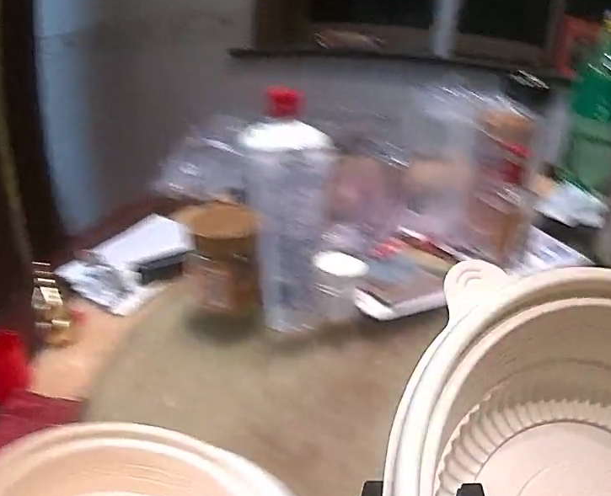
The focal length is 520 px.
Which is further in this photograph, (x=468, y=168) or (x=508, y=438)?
(x=468, y=168)

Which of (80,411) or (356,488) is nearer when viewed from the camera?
(356,488)

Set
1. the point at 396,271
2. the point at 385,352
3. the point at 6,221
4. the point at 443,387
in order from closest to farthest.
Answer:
the point at 443,387 → the point at 385,352 → the point at 396,271 → the point at 6,221

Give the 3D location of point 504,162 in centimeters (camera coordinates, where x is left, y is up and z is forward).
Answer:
(-20.1, 9.5, 51.1)

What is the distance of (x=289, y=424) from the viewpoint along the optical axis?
381 millimetres

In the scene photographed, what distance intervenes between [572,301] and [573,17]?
1697 millimetres

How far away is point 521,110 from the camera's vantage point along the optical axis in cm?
52.7

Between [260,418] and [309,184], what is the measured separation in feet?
0.598

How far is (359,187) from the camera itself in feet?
1.652

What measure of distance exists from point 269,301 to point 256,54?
1.315 metres

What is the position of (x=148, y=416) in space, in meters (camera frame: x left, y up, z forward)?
(0.131, -0.127, 0.391)

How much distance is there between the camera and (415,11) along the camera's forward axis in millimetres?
1550

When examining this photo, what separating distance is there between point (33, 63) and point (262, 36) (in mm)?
731

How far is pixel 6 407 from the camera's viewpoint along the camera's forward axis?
1.267ft

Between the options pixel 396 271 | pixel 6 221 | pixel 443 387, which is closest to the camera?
pixel 443 387

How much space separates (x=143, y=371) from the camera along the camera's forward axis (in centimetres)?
43.8

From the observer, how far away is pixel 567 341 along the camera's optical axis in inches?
5.58

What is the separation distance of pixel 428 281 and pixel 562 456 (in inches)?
13.93

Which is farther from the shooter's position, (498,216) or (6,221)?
(6,221)

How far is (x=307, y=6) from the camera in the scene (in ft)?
5.262

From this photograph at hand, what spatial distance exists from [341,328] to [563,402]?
0.347 m

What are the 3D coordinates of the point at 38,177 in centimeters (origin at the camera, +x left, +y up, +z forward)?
(90.1, 27.6, 157.5)

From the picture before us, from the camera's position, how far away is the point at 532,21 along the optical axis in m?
1.482
